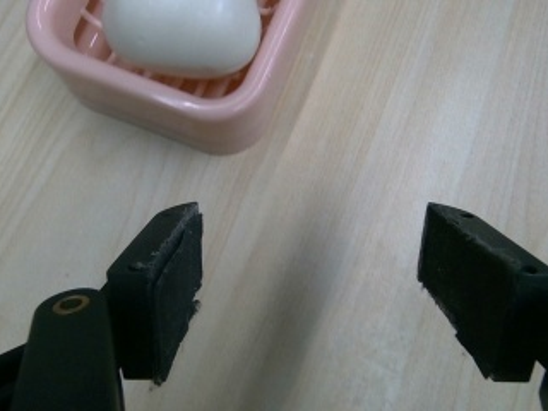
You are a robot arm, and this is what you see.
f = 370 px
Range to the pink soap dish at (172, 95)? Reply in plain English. About 12.2 cm.
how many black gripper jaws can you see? There are two black gripper jaws in view.
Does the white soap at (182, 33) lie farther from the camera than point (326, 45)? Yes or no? no
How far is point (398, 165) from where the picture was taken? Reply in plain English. Approximately 15.7 cm.
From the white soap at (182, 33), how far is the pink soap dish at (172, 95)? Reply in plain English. Looks like 1.9 cm.
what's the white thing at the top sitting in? The white thing is sitting in a pink dish.
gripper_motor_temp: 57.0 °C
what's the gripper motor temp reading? 57.0 °C
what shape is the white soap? Smooth, rounded oval
